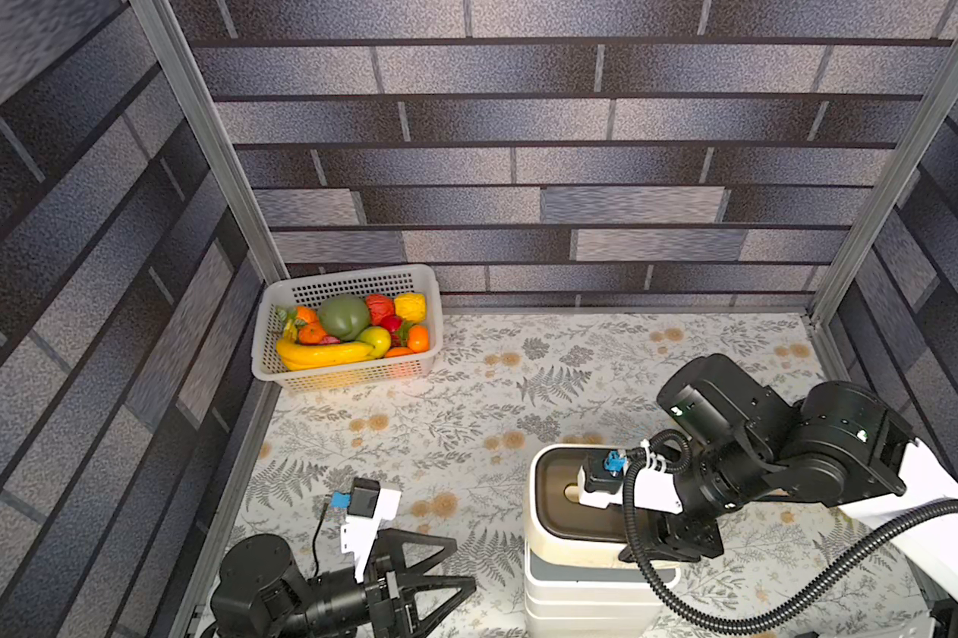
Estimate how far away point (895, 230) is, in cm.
102.9
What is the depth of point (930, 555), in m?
0.401
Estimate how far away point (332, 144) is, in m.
0.969
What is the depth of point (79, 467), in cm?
67.4
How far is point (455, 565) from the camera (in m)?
0.879
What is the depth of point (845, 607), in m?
0.839
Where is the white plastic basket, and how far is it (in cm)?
(344, 328), 108.9 cm
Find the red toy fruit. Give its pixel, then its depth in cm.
(380, 306), 115.2 cm
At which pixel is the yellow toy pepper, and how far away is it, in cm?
(411, 306), 116.6 cm
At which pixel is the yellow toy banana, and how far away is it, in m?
(291, 355), 1.068 m
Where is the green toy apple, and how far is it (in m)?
(379, 337), 1.068 m
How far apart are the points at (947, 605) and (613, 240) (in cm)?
82.4
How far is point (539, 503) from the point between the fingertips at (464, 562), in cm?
10.5
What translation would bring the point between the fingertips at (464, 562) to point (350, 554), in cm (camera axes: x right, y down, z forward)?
-10.8, -2.3, -4.1
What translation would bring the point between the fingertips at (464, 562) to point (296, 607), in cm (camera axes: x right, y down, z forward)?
-14.2, 0.9, -8.7
